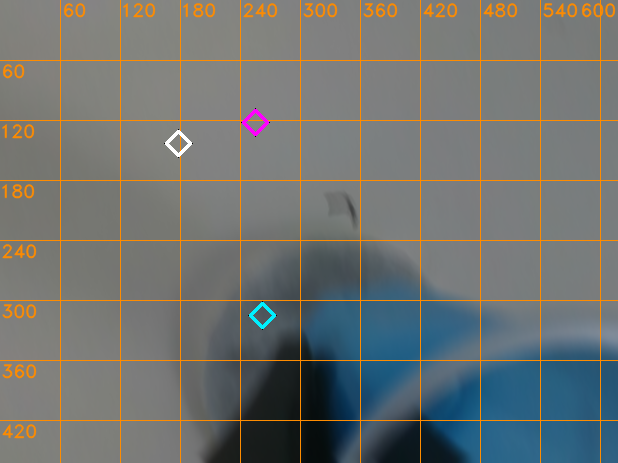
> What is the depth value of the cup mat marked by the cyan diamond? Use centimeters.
19.5
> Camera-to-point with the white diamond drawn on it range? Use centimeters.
21.0
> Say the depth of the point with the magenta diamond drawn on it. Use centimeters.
21.9
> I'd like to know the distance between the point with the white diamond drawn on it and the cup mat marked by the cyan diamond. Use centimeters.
6.9
